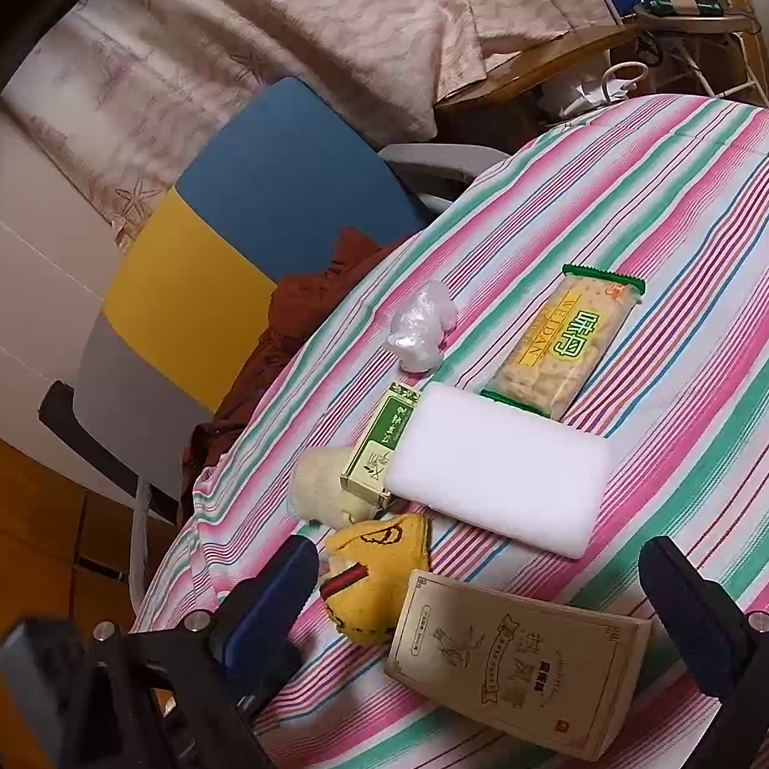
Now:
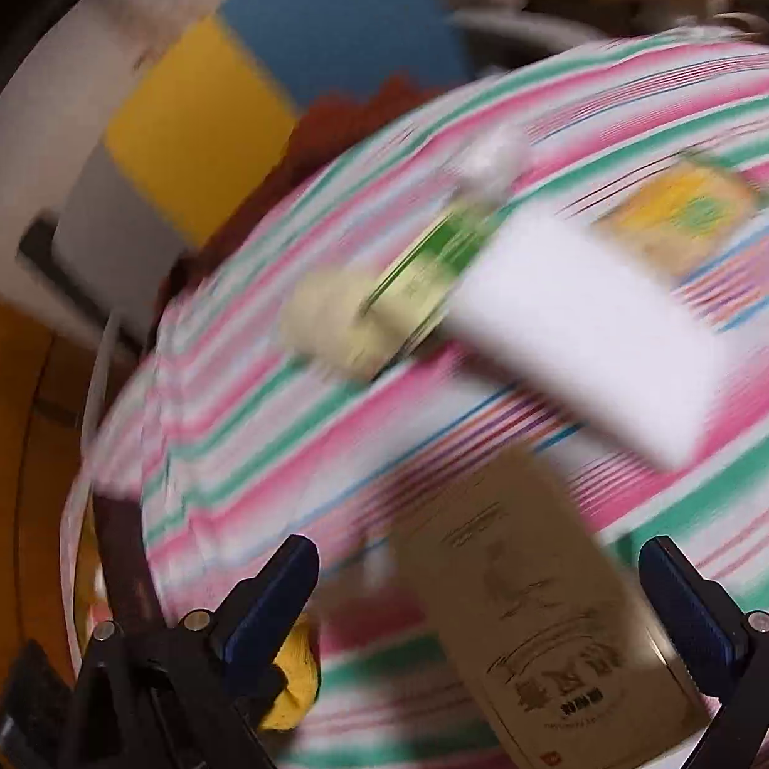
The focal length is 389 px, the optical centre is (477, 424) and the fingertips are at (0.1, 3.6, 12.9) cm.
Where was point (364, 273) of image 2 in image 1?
[343, 449]
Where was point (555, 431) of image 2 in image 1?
[494, 546]
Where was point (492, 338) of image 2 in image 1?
[426, 499]
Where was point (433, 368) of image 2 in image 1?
[407, 516]
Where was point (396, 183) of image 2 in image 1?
[358, 356]
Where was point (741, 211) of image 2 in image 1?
[618, 310]
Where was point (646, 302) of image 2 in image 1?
[535, 439]
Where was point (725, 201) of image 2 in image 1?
[600, 308]
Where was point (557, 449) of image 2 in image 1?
[499, 559]
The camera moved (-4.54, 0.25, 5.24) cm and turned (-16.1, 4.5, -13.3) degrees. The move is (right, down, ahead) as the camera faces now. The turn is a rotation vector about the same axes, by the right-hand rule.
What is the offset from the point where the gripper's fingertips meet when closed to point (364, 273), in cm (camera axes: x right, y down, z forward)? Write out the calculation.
Match in image 1: (343, 449)
Lens distortion: large, but it mostly cancels out here
With the camera's turn undone = (343, 449) rotated by (16.1, -4.5, 13.3) degrees = (313, 300)
Parallax in x = 313 - 364 = -51 px
Pixels from centre = 313 - 477 = -164 px
Depth = (focal length * move right - pixels from centre * move ahead) / parallax = (389 * (-4.54) - (-164) * 5.24) / (-51) = (-1766.06 - (-859.36)) / (-51) = -906.7 / (-51) = 17.8 cm
Right of the camera ~ -5.7 cm
Down from the camera ~ -7.6 cm
From the fingertips = (right, down, depth) - fingertips = (-5.7, -7.6, 17.8) - (0.1, 3.6, 12.9) = (-5.8, -11.2, 4.9) cm
Would the fingertips close on that exact spot? no
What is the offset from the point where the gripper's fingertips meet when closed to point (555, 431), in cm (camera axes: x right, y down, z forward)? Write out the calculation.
Match in image 1: (494, 546)
Lens distortion: small
With the camera's turn undone = (494, 546) rotated by (16.1, -4.5, 13.3) degrees = (448, 431)
Parallax in x = 448 - 555 = -107 px
Pixels from centre = 448 - 477 = -29 px
Depth = (focal length * move right - pixels from centre * move ahead) / parallax = (389 * (-4.54) - (-29) * 5.24) / (-107) = (-1766.06 - (-151.96)) / (-107) = -1614.1 / (-107) = 15.1 cm
Right of the camera = (x - centre x) * depth / focal length = (555 - 477) * 15.1 / 389 = 3.0 cm
Down from the camera = (y - centre y) * depth / focal length = (431 - 424) * 15.1 / 389 = 0.3 cm
From the fingertips = (right, down, depth) - fingertips = (3.0, 0.3, 15.1) - (0.1, 3.6, 12.9) = (2.9, -3.3, 2.2) cm
Would the fingertips close on that exact spot? no
